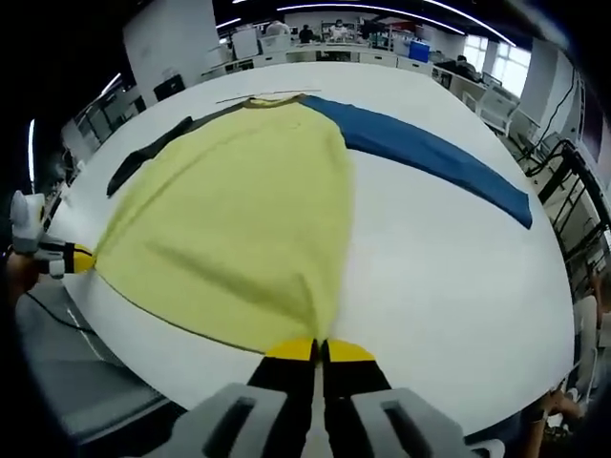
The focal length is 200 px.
How far is the point at (205, 293) from where the picture was taken, in centimeters? Round it. Answer: Measured from the camera, the point at (205, 293) is 13 centimeters away.
How far away from the viewer does the point at (209, 122) sit, in centimeters? Round it. Answer: Looking through the camera, the point at (209, 122) is about 30 centimeters away.
depth of the point at (200, 198)
(in centimeters) Round it. Answer: Along the camera's viewing axis, the point at (200, 198) is 19 centimeters out.
